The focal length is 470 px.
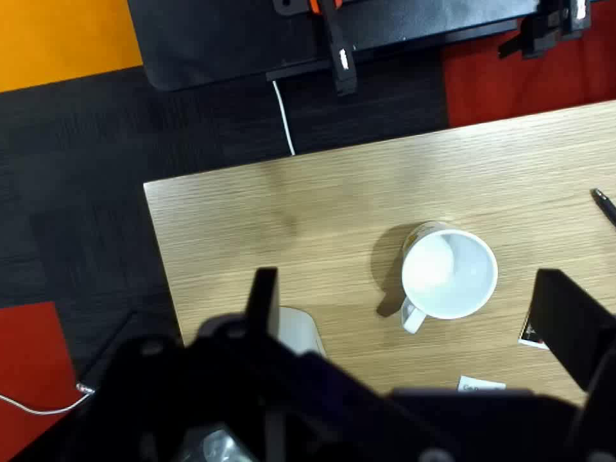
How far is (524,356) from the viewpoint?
22.99 inches

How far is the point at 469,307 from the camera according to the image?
48.1 cm

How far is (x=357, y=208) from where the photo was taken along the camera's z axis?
1.826 ft

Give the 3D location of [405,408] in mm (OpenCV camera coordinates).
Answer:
(17, 32, 83)

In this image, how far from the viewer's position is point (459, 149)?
1.742 feet

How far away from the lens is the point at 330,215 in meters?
0.561

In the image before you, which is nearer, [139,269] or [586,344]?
[586,344]

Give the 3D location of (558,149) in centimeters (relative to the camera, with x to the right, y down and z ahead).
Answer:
(28.1, -9.1, 52.5)

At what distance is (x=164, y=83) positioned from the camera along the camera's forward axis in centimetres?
56.3

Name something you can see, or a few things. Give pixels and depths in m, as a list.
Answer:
- table [318, 186]: 0.553 m

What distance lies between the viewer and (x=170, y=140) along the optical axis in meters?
1.292

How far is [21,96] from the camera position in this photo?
4.241ft

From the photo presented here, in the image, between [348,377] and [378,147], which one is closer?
[348,377]

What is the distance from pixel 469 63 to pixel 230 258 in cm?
89.7

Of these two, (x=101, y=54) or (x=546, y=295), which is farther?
(x=101, y=54)

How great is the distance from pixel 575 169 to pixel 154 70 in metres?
0.500

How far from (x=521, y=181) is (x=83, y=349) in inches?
54.57

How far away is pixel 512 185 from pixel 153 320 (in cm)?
116.8
